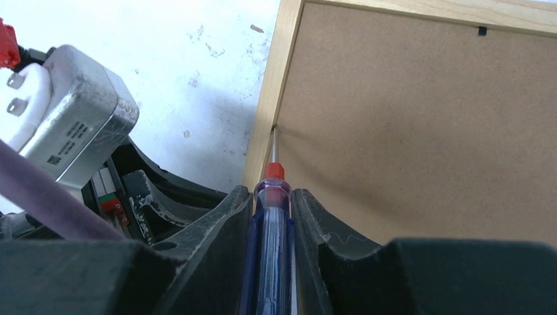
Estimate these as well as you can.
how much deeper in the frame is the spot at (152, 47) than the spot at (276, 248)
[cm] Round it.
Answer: 15 centimeters.
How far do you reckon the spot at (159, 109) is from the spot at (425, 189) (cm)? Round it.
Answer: 23 centimeters.
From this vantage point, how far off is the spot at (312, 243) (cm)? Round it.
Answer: 8 centimeters.
